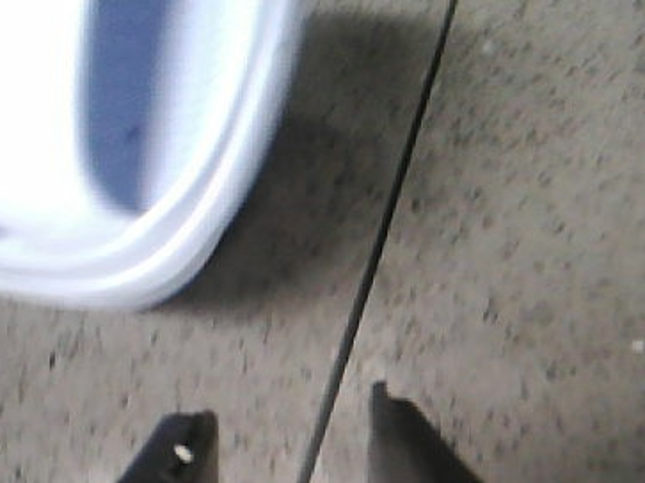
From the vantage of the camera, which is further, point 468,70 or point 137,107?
point 468,70

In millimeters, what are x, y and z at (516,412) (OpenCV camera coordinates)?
(51, 45, 236)

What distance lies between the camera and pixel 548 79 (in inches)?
10.42

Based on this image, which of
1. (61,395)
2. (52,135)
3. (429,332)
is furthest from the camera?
(61,395)

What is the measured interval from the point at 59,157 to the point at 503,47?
14.3 cm

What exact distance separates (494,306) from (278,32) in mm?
104

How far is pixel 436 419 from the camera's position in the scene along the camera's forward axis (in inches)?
9.46

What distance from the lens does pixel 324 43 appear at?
0.289m

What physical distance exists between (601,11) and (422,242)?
0.088 meters

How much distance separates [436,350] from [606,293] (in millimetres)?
48

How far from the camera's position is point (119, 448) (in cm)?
26.0

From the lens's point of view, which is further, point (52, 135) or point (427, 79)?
point (427, 79)

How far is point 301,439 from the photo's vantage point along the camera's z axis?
248 mm

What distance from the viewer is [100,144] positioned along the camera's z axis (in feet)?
0.654

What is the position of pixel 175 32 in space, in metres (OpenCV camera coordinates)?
(-0.036, -0.051, 0.213)

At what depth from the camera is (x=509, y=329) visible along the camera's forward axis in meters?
0.243

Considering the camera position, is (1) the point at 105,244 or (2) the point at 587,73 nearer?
(1) the point at 105,244

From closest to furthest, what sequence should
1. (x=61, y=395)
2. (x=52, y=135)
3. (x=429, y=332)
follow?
(x=52, y=135) < (x=429, y=332) < (x=61, y=395)

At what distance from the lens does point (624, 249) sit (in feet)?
0.797

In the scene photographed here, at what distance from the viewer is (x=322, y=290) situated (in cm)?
26.0

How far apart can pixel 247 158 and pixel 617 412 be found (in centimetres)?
11.7

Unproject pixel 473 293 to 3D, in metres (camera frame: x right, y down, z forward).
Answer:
(0.042, 0.015, 0.249)

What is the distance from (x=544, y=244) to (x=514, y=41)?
6.6cm
